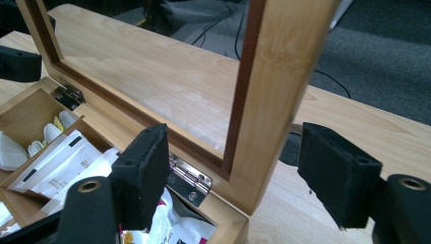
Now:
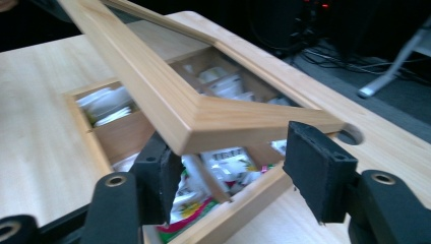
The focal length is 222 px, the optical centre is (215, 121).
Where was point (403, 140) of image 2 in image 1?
[376, 128]
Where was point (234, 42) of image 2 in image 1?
[124, 35]
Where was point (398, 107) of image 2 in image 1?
[365, 30]
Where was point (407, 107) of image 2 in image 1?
[374, 27]
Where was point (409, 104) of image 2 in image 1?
[375, 23]
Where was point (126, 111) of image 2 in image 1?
out of view
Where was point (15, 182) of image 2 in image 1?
out of view
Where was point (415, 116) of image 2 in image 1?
[384, 35]
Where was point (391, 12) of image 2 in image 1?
out of view
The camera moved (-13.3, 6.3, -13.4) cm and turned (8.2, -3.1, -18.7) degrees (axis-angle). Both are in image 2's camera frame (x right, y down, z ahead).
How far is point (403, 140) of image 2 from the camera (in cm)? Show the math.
In image 1: (376, 128)
Lens distortion: small
With the camera's turn undone = (376, 128) rotated by (-8.2, 3.1, 18.7) degrees = (384, 218)
Disparity in y = 218 - 140 = 78 px
Pixels from centre = 218 - 121 = 97 px
Depth = (focal length * move down - pixels from centre * move ahead) / disparity = (222 * 6.3 - 97 * (-13.4)) / 78 = (1398.6 - (-1299.8)) / 78 = 2698.4 / 78 = 34.6 cm
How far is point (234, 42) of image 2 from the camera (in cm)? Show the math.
In image 1: (124, 35)
Lens distortion: small
With the camera's turn undone = (124, 35) rotated by (-8.2, 3.1, 18.7) degrees = (167, 50)
Disparity in x = 167 - 234 = -67 px
Pixels from centre = 167 - 215 = -48 px
Depth = (focal length * move right - pixels from centre * move ahead) / disparity = (222 * (-13.3) - (-48) * (-13.4)) / (-67) = (-2952.6 - 643.2) / (-67) = -3595.8 / (-67) = 53.7 cm
